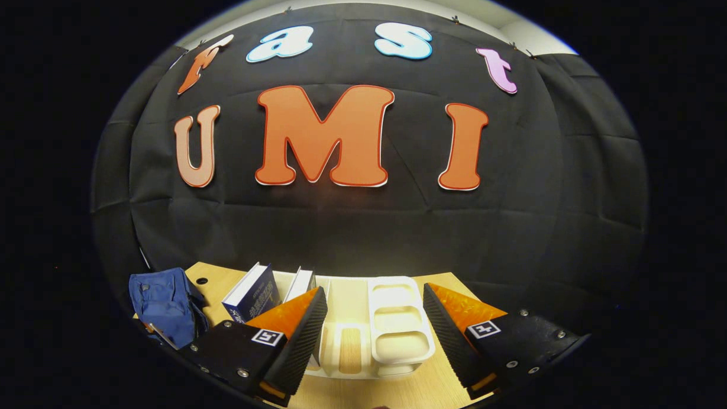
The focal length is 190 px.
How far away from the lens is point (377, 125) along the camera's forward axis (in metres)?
0.452

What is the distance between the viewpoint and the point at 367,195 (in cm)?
51.7

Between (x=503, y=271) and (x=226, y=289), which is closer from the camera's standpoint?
(x=226, y=289)

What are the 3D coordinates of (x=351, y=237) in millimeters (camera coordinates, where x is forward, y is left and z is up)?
(565, 36, -111)

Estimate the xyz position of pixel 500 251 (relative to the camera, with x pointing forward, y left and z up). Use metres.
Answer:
(0.604, -0.553, -0.216)

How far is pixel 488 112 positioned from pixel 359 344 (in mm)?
843

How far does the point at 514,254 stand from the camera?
1.988 ft

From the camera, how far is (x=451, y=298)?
0.105 metres

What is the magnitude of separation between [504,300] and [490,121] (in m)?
0.941

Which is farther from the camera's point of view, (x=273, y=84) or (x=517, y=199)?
(x=517, y=199)

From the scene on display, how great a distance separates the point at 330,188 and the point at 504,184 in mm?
589

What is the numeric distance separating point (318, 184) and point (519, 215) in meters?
0.738

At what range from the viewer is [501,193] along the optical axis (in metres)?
0.548

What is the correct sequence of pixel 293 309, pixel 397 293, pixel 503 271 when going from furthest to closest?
pixel 503 271 > pixel 397 293 > pixel 293 309

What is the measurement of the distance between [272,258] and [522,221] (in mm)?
968

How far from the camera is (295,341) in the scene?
66 millimetres

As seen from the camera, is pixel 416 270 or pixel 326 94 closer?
pixel 326 94

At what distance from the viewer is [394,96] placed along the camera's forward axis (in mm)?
434

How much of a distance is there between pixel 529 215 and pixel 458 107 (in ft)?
1.842

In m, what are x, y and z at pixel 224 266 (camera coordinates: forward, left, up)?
(0.586, 0.571, -0.285)

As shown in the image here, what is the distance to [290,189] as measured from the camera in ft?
1.621

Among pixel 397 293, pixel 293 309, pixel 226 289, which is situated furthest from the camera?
pixel 226 289

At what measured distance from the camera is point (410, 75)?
1.380 ft
